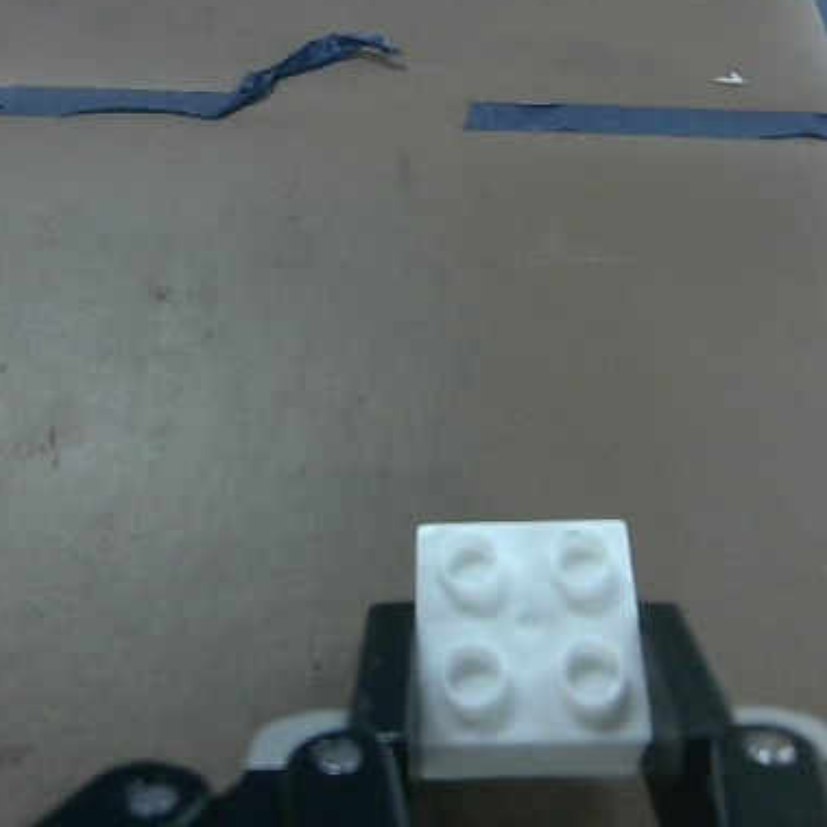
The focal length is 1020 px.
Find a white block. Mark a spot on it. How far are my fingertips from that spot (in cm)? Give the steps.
Where the fingertips would meet: at (524, 668), depth ≈ 16.0 cm
White block: at (529, 662), depth ≈ 14.0 cm
Forward = object depth - fingertip depth = 14.0 - 16.0 = -2.0 cm
Right of the fingertips ≈ -0.1 cm
Down from the fingertips ≈ -0.8 cm
Distance = √(forward² + right² + down²) = √((-2.0)² + (-0.1)² + (-0.8)²) = 2.2 cm
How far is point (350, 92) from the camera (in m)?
0.25
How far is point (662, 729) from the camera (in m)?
0.13
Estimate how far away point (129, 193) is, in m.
0.23
